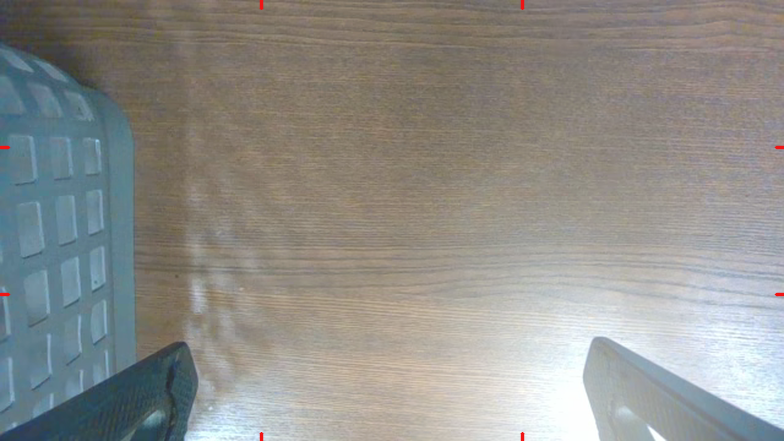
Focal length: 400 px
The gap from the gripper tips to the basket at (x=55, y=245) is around 23.0 centimeters.
